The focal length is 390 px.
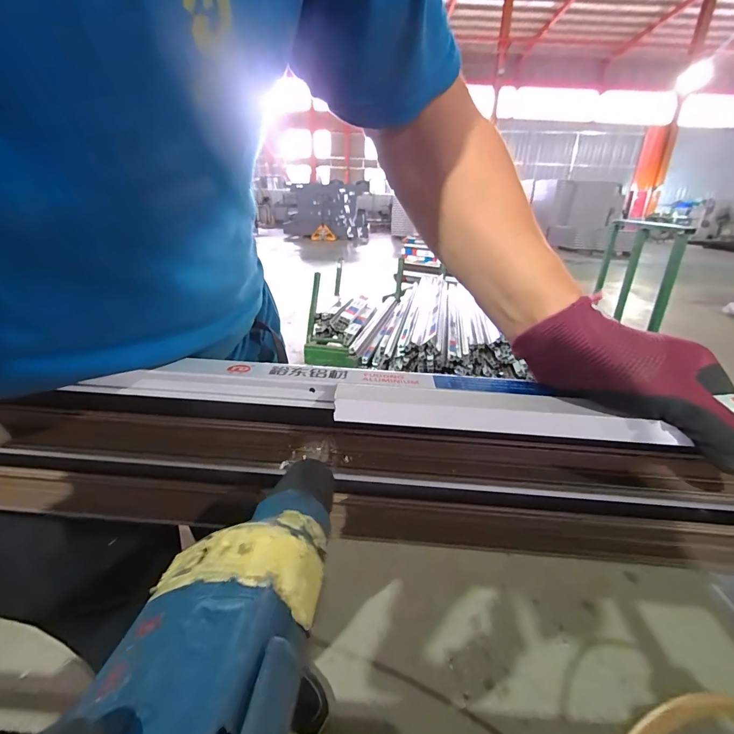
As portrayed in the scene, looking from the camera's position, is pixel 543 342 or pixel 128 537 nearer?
pixel 543 342

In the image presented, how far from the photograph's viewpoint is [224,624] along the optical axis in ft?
0.46

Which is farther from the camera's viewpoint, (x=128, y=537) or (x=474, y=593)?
(x=474, y=593)

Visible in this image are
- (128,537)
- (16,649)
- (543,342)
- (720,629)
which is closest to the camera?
(543,342)

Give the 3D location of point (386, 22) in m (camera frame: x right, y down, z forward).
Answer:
(0.012, -0.212, 0.238)

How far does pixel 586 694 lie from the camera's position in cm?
97.9

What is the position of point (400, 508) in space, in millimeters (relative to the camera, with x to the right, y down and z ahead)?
(28, 122, 331)

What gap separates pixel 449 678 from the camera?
99.7 centimetres

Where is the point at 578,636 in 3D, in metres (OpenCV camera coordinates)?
(0.604, 0.772, 1.102)

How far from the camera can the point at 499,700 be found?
952 millimetres

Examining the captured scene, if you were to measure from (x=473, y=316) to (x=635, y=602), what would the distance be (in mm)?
1262

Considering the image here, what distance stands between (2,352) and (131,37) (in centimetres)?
16.2

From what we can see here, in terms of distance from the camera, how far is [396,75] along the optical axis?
0.26 m

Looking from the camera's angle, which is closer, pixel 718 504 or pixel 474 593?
pixel 718 504

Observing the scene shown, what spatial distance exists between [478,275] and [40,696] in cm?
138.0

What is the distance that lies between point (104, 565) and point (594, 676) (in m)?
1.23

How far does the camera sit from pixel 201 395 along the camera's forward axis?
311 millimetres

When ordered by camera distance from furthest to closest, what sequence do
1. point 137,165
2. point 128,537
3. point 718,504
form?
point 128,537 → point 718,504 → point 137,165

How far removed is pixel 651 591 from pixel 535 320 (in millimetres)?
1428

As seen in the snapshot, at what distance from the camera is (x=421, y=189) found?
32.5 cm

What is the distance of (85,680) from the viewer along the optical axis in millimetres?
959

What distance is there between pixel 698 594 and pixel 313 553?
5.063 feet

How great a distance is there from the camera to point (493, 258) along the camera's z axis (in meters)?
0.29
